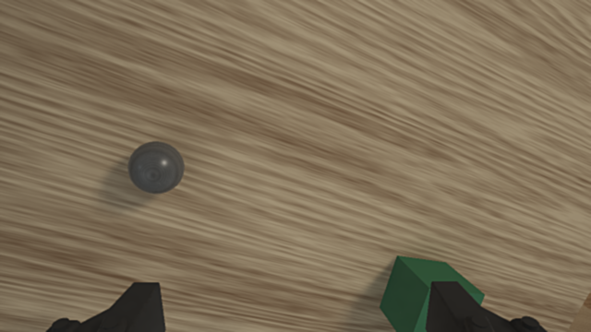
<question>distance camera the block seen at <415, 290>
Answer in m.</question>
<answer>I'd estimate 0.210 m.</answer>
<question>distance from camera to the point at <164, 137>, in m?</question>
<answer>Close to 0.182 m.</answer>
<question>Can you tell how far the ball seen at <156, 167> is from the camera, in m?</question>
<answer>0.160 m or so.</answer>
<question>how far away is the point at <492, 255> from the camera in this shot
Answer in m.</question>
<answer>Roughly 0.253 m from the viewpoint.</answer>
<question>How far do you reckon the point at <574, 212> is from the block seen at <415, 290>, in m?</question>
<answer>Close to 0.149 m.</answer>
